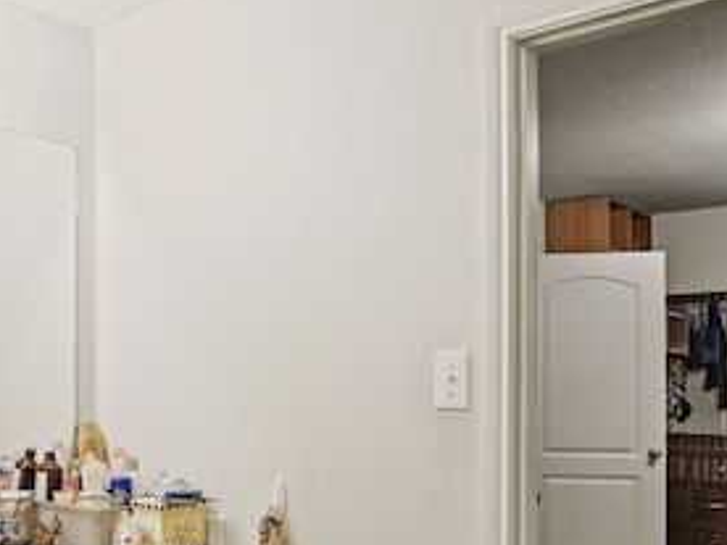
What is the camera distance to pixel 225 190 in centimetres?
235

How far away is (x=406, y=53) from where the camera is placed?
2.08m

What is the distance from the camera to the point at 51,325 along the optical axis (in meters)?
2.51

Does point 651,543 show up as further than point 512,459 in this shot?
Yes

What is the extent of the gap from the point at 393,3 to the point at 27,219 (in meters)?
1.19

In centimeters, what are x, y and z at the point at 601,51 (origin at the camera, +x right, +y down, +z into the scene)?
(78, -73, 329)

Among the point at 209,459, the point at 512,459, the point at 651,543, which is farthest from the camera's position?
the point at 651,543

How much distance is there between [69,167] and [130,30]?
17.2 inches

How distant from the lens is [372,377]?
205cm

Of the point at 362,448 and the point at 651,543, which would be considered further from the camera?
the point at 651,543

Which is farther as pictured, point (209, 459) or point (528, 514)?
point (209, 459)

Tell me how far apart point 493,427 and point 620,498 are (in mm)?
3455

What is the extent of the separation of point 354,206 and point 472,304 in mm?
383

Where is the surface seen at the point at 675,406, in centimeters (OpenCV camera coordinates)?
(200, 91, 616)

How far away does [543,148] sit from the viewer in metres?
4.53

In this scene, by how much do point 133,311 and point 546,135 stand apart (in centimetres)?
240

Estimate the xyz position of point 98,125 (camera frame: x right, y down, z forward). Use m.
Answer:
(-0.82, -0.45, 2.67)

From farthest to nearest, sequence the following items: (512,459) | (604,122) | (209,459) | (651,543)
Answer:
(651,543) > (604,122) > (209,459) > (512,459)

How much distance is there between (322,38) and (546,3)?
546mm

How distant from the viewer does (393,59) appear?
2102mm

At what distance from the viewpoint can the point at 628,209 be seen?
5.91 m

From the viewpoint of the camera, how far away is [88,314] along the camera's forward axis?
258cm

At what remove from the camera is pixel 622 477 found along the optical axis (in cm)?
503
